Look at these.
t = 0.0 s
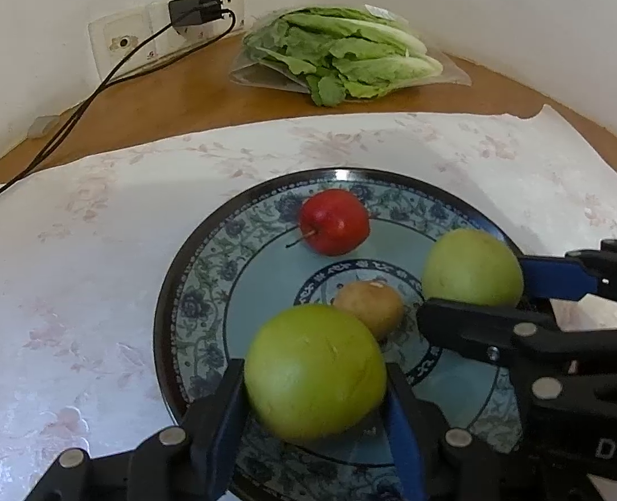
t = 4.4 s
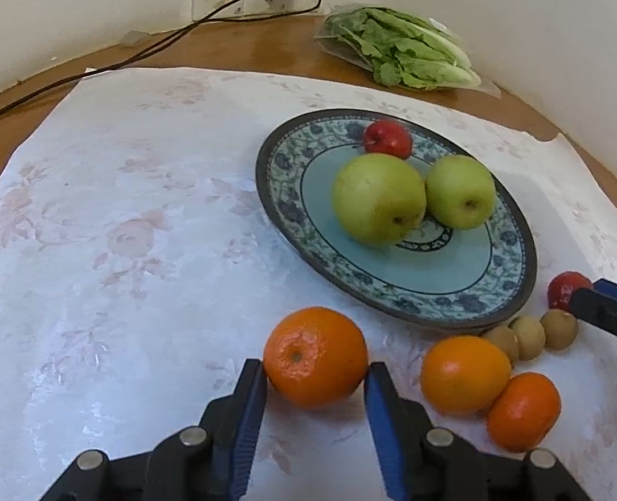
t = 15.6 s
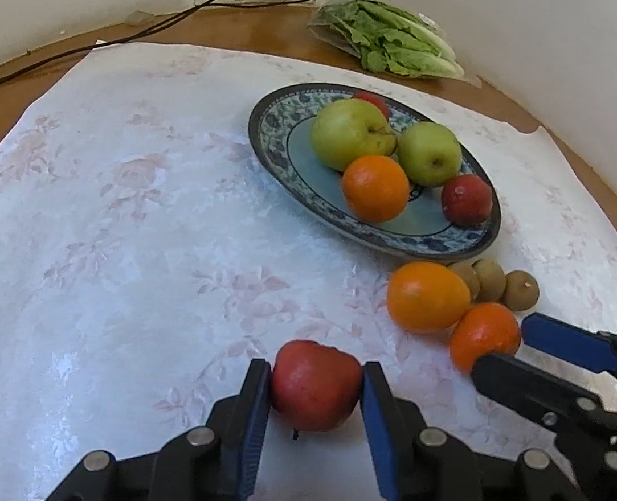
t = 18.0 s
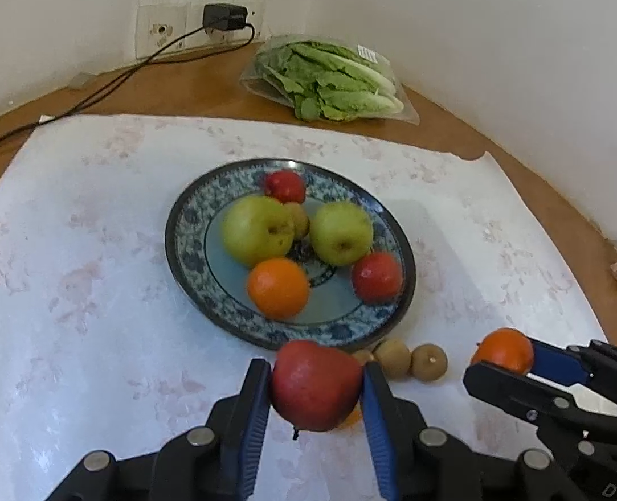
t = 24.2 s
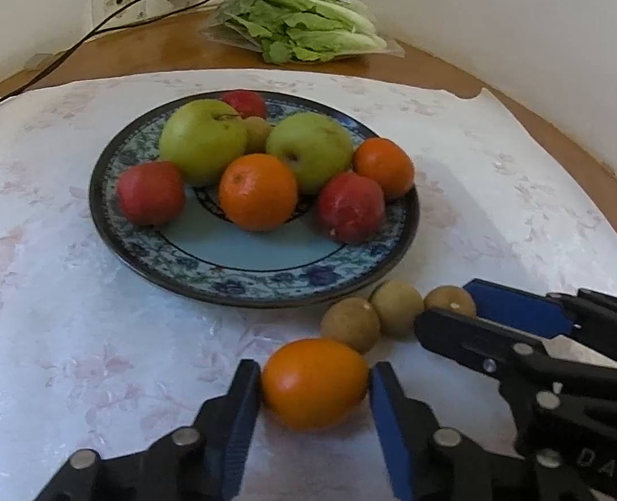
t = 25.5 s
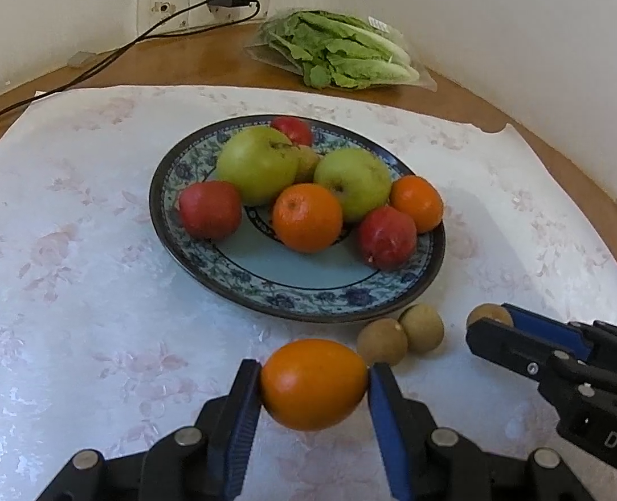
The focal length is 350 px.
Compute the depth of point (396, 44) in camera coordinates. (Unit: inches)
16.0 inches

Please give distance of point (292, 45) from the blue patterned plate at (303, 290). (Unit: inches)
12.2 inches

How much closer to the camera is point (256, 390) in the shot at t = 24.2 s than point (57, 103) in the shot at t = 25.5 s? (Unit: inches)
6.3 inches

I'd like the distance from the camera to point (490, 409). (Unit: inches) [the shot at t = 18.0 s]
8.0 inches

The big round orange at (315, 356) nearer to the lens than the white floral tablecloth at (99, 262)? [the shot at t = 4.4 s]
yes

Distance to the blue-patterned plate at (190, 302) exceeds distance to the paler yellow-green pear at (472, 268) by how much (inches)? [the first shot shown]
0.8 inches

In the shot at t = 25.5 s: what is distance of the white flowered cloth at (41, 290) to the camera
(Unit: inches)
5.5 inches

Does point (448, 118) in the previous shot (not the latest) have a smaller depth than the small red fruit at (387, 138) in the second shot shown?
no

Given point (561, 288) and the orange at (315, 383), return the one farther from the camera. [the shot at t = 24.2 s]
point (561, 288)

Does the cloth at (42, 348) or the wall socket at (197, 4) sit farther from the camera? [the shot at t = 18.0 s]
the wall socket

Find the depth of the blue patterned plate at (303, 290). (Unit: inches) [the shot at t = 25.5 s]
6.6 inches

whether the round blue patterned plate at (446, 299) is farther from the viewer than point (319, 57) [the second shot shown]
no

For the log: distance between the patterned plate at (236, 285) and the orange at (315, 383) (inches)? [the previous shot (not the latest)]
2.2 inches

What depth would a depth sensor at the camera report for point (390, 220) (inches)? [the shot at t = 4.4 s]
5.9 inches

